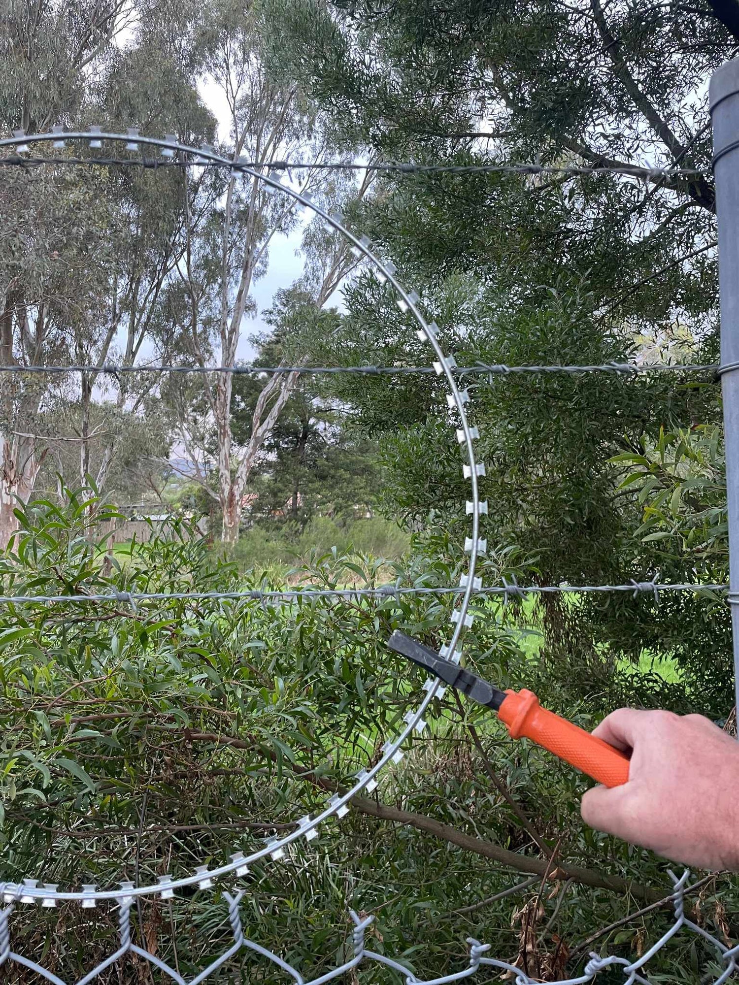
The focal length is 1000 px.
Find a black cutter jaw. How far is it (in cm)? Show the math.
Pixel: (447, 671)
Opposite edges: (390, 636), (501, 703)
Span in the image = sqrt((501 - 390)^2 + (703 - 636)^2) = 130 px
True span ≈ 9.5 cm
Distance from the camera = focal length * true span / span in the image = 1000 * 9.5 / 130 = 73.1 cm
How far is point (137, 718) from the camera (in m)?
0.886
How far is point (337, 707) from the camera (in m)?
0.973
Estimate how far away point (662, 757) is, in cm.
68.0
